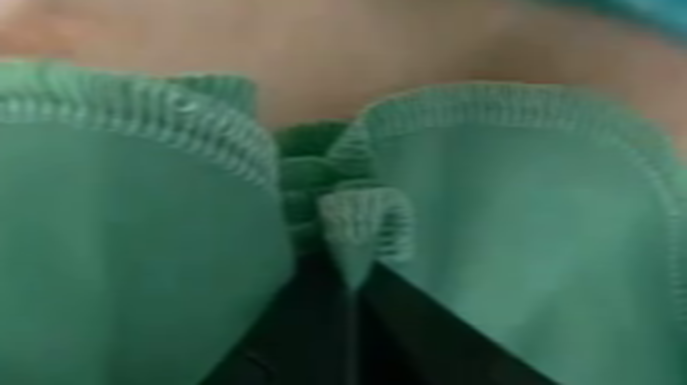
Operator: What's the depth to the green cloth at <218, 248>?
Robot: That's 10 cm.
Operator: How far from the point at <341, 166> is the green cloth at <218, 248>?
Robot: Around 2 cm.
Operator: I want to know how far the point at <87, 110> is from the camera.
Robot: It's about 10 cm away.
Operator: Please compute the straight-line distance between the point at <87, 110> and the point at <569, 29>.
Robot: I'd say 7 cm.
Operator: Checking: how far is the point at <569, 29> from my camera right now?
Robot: 11 cm, roughly.
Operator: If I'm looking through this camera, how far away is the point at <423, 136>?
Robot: Depth: 11 cm.
